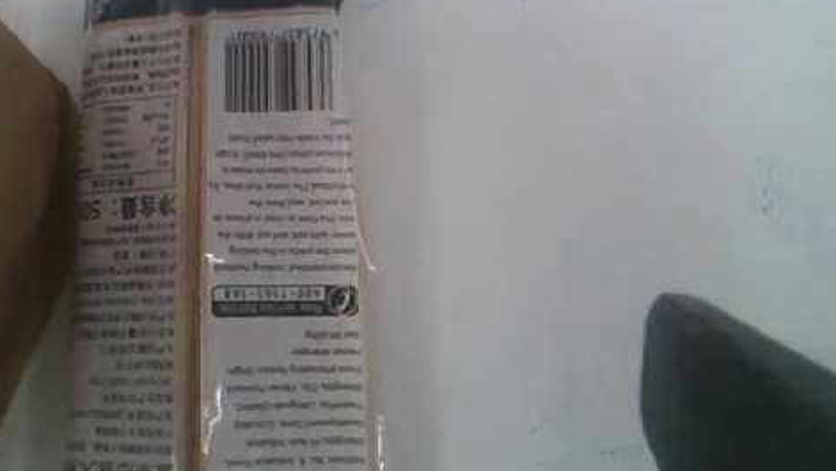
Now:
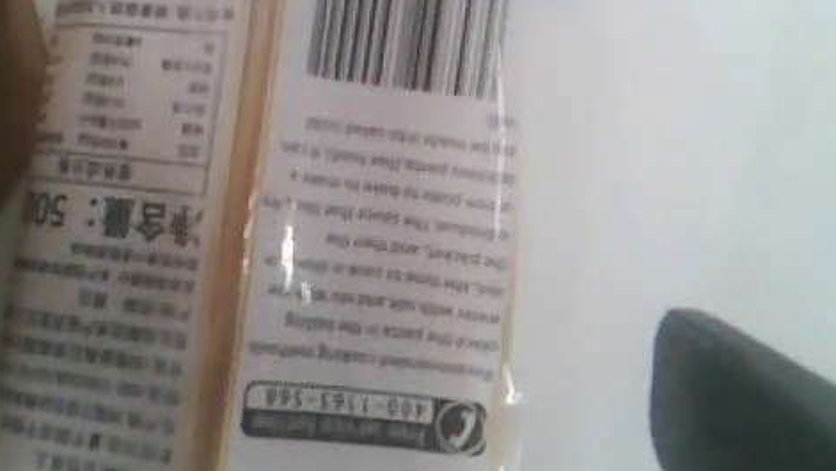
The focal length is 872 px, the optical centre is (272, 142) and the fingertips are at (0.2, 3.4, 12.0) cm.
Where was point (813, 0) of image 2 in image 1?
[548, 25]
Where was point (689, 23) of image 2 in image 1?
[473, 50]
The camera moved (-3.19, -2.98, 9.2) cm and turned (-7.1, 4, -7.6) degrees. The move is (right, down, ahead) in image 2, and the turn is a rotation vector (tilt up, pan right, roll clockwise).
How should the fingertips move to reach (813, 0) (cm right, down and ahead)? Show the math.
Match in image 1: (548, 25)
Lens distortion: small
Without the rotation = (548, 25) rotated by (7.1, -4, 7.6) degrees = (508, -50)
Disparity in x = 508 - 813 = -305 px
Pixels from centre = 508 - 272 = 236 px
Depth = (focal length · move right - pixels from centre · move ahead) / disparity = (872 · (-3.19) - 236 · 9.2) / (-305) = (-2781.68 - 2171.2) / (-305) = -4952.88 / (-305) = 16.2 cm
Right of the camera ≈ 9.9 cm
Down from the camera ≈ -2.6 cm
From the fingertips = (right, down, depth) - fingertips = (9.9, -2.6, 16.2) - (0.2, 3.4, 12.0) = (9.7, -6.0, 4.2) cm
Is that point where the fingertips would close? no
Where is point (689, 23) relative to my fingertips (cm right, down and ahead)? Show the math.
Match in image 1: (473, 50)
Lens distortion: small
Without the rotation = (473, 50) rotated by (7.1, -4, 7.6) degrees = (431, -35)
Disparity in x = 431 - 689 = -258 px
Pixels from centre = 431 - 272 = 159 px
Depth = (focal length · move right - pixels from centre · move ahead) / disparity = (872 · (-3.19) - 159 · 9.2) / (-258) = (-2781.68 - 1462.8) / (-258) = -4244.48 / (-258) = 16.5 cm
Right of the camera = (x - centre x) · depth / focal length = (689 - 272) · 16.5 / 872 = 7.9 cm
Down from the camera = (y - centre y) · depth / focal length = (23 - 142) · 16.5 / 872 = -2.3 cm
From the fingertips = (right, down, depth) - fingertips = (7.9, -2.3, 16.5) - (0.2, 3.4, 12.0) = (7.7, -5.7, 4.5) cm
Is that point where the fingertips would close? no
